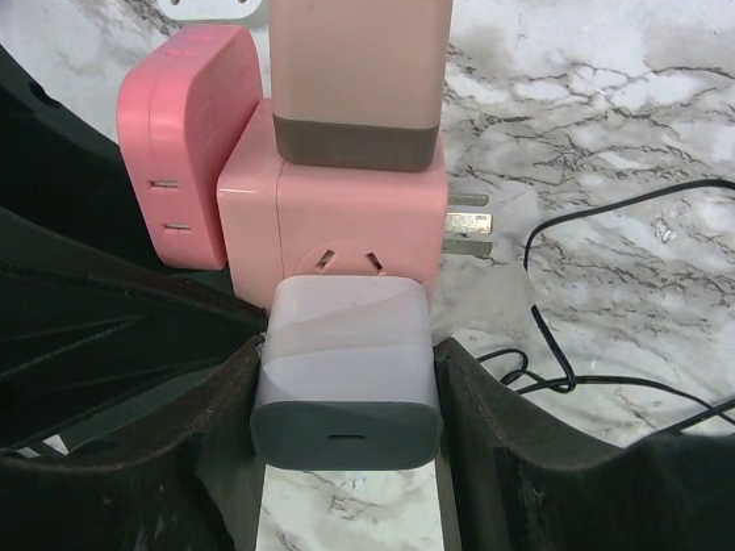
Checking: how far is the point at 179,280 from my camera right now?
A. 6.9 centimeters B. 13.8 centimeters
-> B
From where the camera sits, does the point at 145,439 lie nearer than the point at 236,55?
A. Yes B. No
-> A
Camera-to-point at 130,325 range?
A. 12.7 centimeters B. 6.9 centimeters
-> A
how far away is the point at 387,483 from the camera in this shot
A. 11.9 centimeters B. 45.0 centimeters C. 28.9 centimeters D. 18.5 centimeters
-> C
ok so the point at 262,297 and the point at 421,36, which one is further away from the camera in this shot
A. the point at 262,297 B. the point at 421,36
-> A
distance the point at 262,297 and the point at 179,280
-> 2.3 centimeters
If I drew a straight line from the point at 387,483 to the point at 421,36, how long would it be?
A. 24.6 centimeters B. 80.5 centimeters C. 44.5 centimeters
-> A
